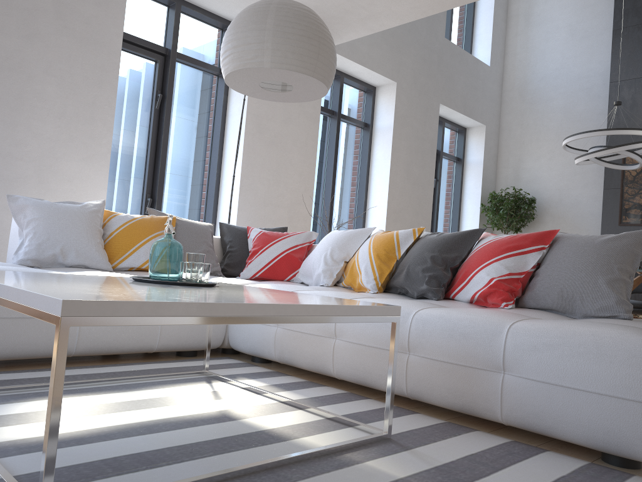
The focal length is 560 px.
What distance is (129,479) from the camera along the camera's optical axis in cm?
132

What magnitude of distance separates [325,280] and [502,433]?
157cm

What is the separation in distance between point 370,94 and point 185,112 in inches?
110

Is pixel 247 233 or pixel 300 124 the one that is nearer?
pixel 247 233

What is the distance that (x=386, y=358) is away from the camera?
2322 mm

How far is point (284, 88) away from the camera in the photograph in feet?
10.4

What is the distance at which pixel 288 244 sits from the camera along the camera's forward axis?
3.91 meters

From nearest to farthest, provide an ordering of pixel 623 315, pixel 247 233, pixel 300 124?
1. pixel 623 315
2. pixel 247 233
3. pixel 300 124

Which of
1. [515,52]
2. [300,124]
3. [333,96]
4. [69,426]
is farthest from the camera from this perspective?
[515,52]

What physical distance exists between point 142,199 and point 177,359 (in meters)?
2.63

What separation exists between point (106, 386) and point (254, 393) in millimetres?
582

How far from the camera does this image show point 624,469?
1.74 m

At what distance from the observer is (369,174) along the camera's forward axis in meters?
7.31

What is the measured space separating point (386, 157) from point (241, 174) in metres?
2.38

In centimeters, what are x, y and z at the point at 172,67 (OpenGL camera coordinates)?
(-140, 164, -526)

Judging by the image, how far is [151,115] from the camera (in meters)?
5.25

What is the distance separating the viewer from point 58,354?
1076 millimetres

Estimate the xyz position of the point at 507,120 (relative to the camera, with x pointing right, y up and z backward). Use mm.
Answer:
(3013, 1950, -8982)

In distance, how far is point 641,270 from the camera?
4.93 metres

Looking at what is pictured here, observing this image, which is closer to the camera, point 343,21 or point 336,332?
point 336,332

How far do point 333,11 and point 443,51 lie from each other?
3.06 metres

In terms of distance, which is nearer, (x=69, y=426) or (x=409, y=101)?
(x=69, y=426)

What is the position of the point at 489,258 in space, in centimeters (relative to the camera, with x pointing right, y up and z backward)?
(83, -9, -275)
